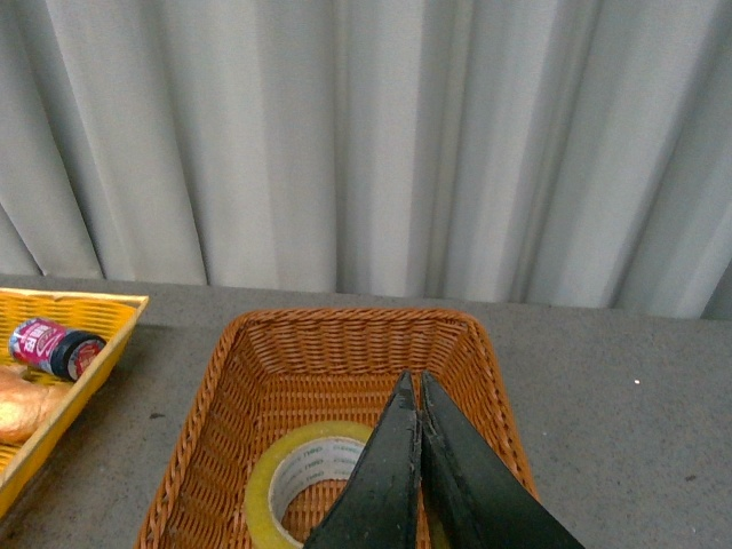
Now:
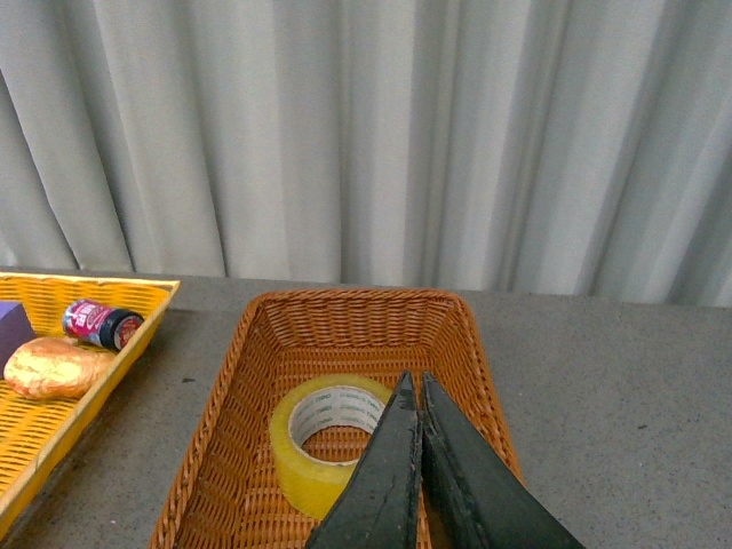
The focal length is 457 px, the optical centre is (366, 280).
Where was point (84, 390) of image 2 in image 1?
[27, 434]
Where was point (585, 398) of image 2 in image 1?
[620, 439]
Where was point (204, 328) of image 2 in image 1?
[179, 349]
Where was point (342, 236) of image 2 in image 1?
[338, 240]
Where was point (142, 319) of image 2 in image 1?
[103, 343]
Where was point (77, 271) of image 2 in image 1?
[39, 278]
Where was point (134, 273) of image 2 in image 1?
[103, 281]
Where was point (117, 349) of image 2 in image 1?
[72, 379]
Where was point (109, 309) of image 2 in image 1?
[63, 331]
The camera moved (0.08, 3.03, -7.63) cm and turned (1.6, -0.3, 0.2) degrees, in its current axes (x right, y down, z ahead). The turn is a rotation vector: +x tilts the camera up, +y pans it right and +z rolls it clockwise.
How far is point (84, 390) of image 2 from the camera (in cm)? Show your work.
Same point in image 1: (27, 434)
Lens distortion: small
Corrected for the turn = (27, 434) rotated by (-1.6, 0.3, -0.2) degrees = (28, 449)
Disparity in y = 449 − 390 = 59 px
Pixels from centre = 449 − 280 = 169 px
Depth = (focal length × move down − pixels from centre × move ahead) ÷ disparity = (457 × 3.03 − 169 × (-7.63)) ÷ 59 = (1384.71 − (-1289.47)) ÷ 59 = 2674.18 ÷ 59 = 45.3 cm
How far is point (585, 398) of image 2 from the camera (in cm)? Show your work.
Same point in image 1: (620, 439)
Lens distortion: small
Corrected for the turn = (620, 439) rotated by (-1.6, 0.3, -0.2) degrees = (626, 453)
Disparity in y = 453 − 398 = 55 px
Pixels from centre = 453 − 280 = 173 px
Depth = (focal length × move down − pixels from centre × move ahead) ÷ disparity = (457 × 3.03 − 173 × (-7.63)) ÷ 55 = (1384.71 − (-1319.99)) ÷ 55 = 2704.7 ÷ 55 = 49.2 cm
